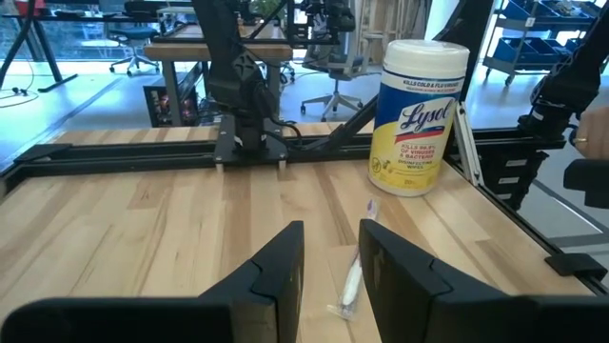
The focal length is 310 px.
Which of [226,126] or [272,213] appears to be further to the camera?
[226,126]

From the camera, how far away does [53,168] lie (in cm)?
49.7

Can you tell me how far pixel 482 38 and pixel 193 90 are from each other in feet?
7.314

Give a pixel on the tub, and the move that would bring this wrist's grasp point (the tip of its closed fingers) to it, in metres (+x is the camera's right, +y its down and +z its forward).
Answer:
[421,116], offset (0.141, -0.095, 0.296)

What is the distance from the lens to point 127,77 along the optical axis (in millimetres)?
4142

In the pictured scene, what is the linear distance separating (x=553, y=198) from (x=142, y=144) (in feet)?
8.001

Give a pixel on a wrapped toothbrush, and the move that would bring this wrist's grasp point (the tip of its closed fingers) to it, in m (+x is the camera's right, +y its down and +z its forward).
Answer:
(352, 281), offset (0.039, 0.095, 0.219)

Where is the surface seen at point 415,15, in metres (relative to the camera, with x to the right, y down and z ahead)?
(1.589, -2.312, 4.458)

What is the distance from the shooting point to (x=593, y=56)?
533 millimetres

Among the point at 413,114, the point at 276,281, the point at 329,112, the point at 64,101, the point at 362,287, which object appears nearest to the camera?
the point at 276,281

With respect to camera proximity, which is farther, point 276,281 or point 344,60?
point 344,60

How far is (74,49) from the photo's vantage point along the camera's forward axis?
155.40 inches

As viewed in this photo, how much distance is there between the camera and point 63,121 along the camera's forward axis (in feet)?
9.178

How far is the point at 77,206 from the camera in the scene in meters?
0.433

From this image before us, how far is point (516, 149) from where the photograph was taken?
1.999 ft

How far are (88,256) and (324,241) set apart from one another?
0.278 m

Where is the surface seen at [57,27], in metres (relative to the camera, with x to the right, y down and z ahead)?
(-3.077, -1.819, 3.767)

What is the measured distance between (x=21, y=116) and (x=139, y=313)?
3935mm

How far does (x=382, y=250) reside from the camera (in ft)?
0.271
